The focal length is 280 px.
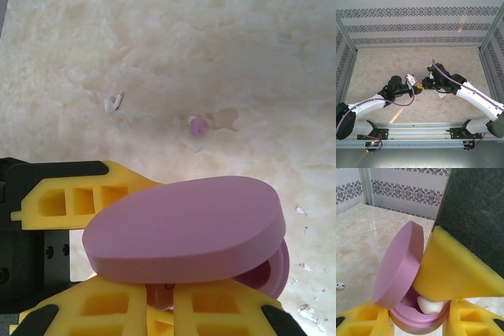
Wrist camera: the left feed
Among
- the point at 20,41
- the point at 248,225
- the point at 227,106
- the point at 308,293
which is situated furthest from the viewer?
the point at 20,41

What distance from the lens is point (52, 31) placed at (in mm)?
486

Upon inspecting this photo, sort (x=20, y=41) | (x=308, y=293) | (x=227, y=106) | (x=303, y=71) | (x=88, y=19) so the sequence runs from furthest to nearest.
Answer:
(x=20, y=41), (x=88, y=19), (x=227, y=106), (x=303, y=71), (x=308, y=293)

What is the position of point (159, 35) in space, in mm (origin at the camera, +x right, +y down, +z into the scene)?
(-12, -181, 376)

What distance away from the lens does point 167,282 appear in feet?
0.23

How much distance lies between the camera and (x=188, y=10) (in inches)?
14.07

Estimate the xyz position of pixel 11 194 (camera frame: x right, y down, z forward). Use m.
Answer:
(-0.060, 0.010, 0.103)

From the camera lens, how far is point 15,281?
0.394 feet

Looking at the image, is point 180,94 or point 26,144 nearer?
point 180,94

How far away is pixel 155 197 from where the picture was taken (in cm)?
9.4

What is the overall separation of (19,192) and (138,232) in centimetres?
5.5

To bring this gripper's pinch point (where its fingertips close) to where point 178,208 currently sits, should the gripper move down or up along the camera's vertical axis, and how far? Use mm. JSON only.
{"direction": "up", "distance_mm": 24}

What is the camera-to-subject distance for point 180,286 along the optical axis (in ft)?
0.24

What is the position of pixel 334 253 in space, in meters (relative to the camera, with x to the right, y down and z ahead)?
(0.155, 0.080, 0.258)

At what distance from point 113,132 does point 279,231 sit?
0.35 m

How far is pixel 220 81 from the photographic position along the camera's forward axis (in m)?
0.33

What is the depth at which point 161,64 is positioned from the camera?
370mm

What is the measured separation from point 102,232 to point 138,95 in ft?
1.06

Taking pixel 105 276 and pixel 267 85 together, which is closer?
pixel 105 276

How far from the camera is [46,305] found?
0.205ft

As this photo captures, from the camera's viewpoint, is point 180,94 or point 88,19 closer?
point 180,94

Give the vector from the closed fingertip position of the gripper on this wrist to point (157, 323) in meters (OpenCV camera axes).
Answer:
(-0.002, 0.020, 0.005)

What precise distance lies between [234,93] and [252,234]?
0.28 m

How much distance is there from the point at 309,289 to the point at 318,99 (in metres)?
0.19

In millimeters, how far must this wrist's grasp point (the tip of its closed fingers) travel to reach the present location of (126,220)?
23

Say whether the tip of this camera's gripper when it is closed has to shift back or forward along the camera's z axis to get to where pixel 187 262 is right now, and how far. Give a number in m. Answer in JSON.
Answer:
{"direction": "back", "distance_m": 0.028}

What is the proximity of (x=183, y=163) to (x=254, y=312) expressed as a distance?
0.926 ft
